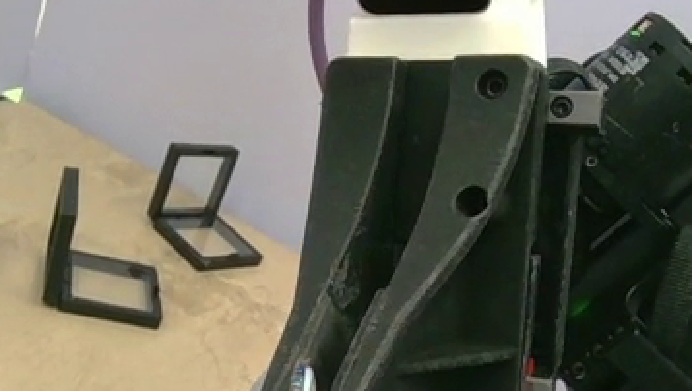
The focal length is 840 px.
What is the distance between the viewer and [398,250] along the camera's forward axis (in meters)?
0.213

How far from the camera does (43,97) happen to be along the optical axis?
877 mm

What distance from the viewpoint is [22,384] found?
1.531 ft

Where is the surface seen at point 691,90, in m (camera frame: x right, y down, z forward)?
(0.112, -0.034, 0.276)

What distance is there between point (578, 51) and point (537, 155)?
1.631 feet

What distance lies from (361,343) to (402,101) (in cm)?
7.8

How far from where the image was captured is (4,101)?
86.1 cm

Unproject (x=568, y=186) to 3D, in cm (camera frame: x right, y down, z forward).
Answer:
(6.0, -0.2, 22.5)

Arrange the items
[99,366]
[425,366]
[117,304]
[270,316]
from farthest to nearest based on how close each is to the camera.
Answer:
1. [270,316]
2. [117,304]
3. [99,366]
4. [425,366]

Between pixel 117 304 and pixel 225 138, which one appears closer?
pixel 117 304

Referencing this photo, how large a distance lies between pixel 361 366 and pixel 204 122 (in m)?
0.662

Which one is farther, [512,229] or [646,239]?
[646,239]

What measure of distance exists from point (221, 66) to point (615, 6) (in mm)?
349

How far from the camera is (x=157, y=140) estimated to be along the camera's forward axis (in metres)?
0.833

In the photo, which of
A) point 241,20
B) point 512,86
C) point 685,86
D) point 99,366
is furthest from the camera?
point 241,20

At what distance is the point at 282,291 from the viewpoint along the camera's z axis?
27.22 inches

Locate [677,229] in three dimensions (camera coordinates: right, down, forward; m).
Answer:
(0.117, 0.012, 0.294)

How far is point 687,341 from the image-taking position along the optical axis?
0.301 meters

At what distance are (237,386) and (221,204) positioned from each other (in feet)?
0.972

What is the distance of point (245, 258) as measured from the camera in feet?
2.305

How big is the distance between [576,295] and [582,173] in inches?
1.83

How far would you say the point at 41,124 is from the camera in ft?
2.624

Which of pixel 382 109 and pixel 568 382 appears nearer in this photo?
pixel 382 109
